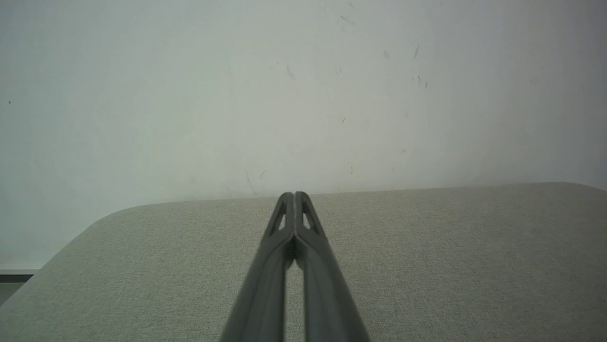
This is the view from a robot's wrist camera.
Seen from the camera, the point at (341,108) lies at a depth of 20.5 in.
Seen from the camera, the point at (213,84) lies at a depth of 19.0 in.
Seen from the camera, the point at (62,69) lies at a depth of 17.6 in.
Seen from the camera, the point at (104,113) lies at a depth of 19.6 in.
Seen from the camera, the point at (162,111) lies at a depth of 19.9 in.
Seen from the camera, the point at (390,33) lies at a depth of 17.6 in.
